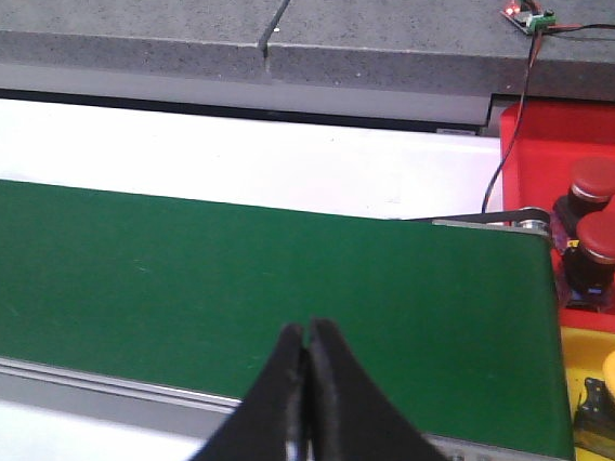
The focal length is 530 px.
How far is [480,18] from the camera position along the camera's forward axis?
51.1cm

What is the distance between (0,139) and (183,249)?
1.180 ft

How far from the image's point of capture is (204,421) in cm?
34.6

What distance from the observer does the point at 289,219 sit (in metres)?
0.388

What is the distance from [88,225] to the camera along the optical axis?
400mm

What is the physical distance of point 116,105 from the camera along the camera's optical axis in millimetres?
623

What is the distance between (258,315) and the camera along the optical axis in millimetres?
336

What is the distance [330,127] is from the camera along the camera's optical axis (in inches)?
22.47

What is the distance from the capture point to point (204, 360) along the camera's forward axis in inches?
12.49

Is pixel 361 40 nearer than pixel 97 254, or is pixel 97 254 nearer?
pixel 97 254

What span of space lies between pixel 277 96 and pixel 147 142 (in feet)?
0.492

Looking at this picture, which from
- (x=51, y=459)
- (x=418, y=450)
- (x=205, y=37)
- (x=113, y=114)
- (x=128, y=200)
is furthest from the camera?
(x=113, y=114)

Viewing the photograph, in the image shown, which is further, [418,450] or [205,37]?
[205,37]

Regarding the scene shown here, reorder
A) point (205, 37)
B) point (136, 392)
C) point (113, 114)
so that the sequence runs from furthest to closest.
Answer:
point (113, 114) → point (205, 37) → point (136, 392)

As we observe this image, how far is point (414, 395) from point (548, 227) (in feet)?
0.518

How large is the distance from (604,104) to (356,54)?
22.8 cm

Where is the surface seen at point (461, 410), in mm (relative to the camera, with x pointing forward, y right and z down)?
(287, 82, 95)

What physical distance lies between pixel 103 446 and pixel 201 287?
125mm

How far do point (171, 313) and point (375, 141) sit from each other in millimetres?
299

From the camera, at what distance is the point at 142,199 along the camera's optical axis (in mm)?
413

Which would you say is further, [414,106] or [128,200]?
[414,106]

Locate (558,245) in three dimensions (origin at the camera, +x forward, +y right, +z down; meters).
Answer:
(0.424, 0.197, 0.011)

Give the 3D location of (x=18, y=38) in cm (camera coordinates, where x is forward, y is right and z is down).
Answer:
(57.0, -31.0, -20.6)
